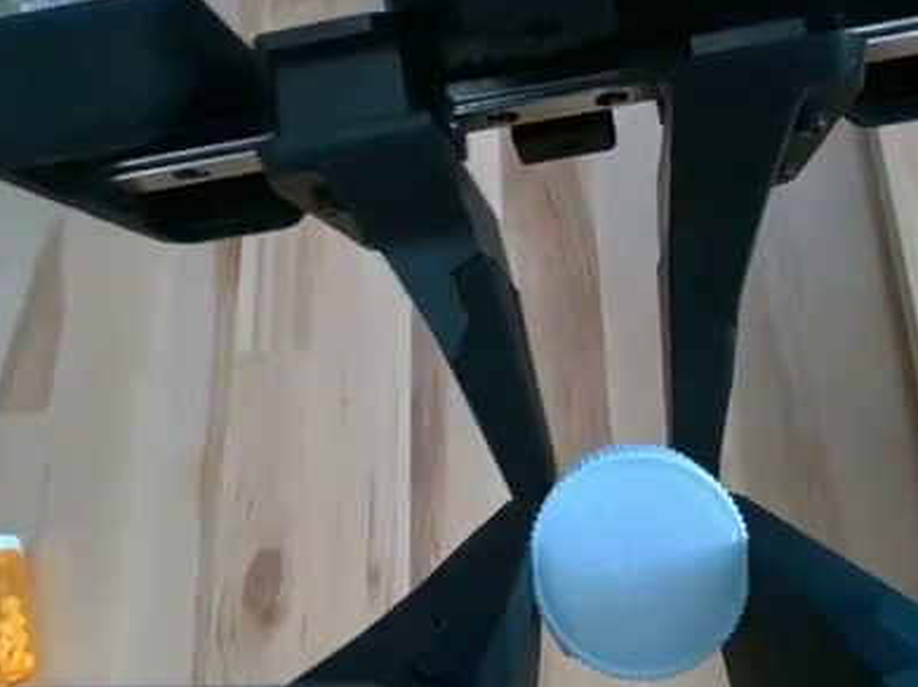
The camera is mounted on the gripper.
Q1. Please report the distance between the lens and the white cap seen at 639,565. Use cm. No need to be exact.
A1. approximately 9 cm

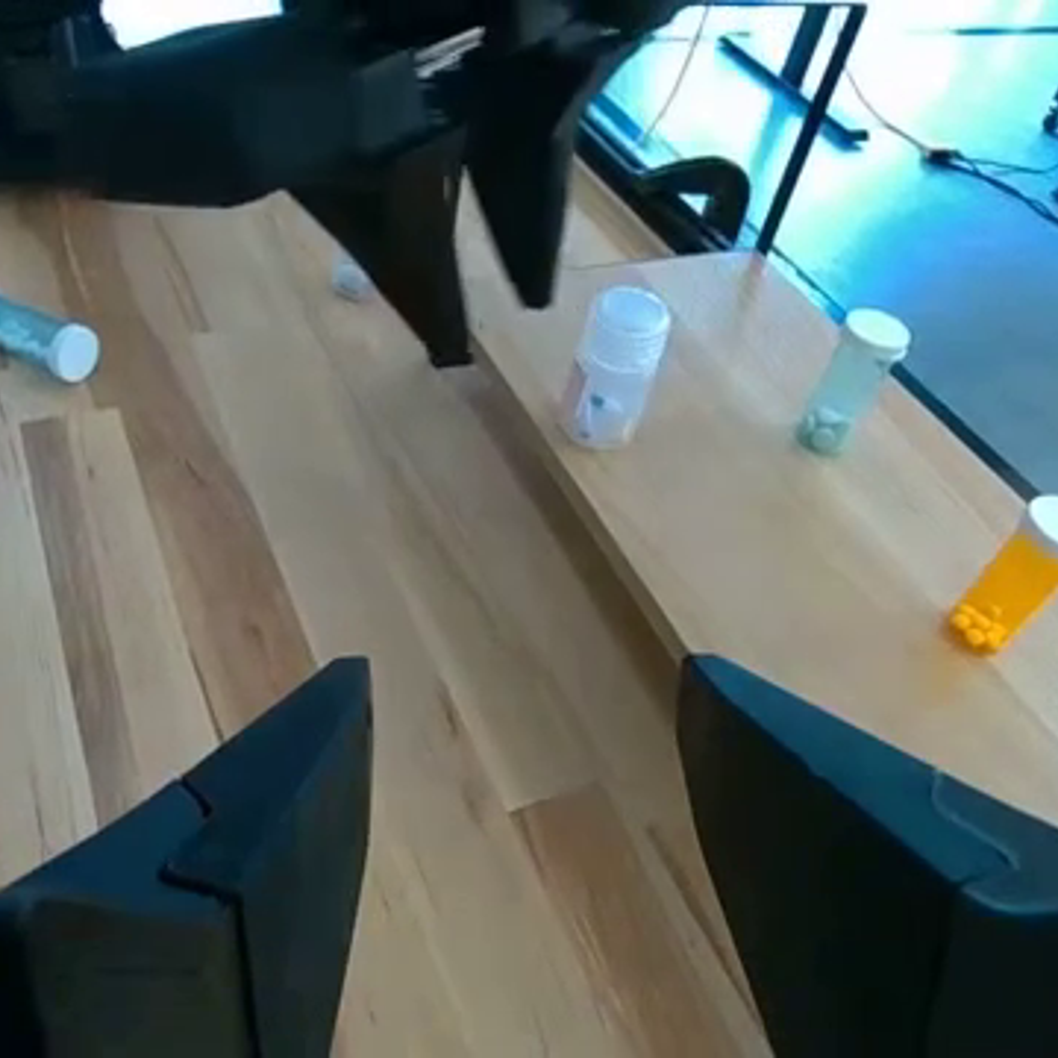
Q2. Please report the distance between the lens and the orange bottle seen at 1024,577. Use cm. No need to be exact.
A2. approximately 33 cm

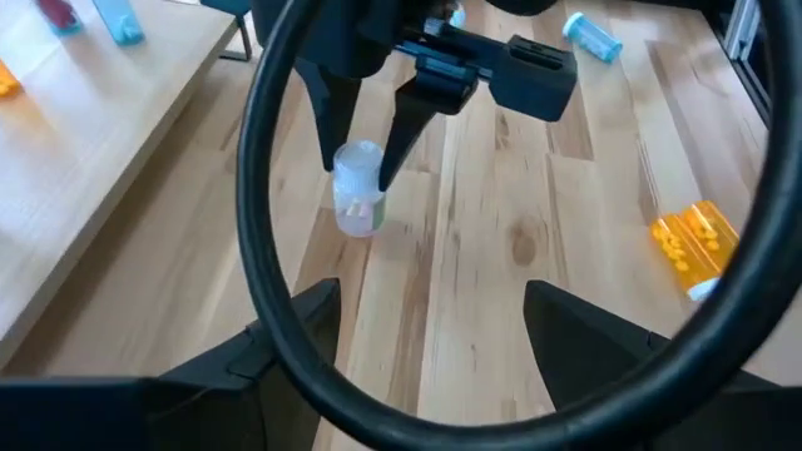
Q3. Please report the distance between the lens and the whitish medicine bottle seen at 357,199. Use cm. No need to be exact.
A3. approximately 25 cm

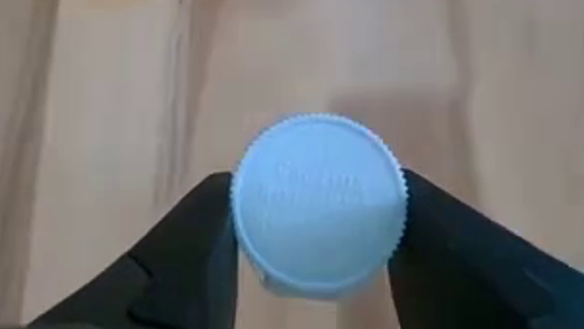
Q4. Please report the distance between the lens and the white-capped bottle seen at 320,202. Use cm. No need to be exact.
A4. approximately 9 cm

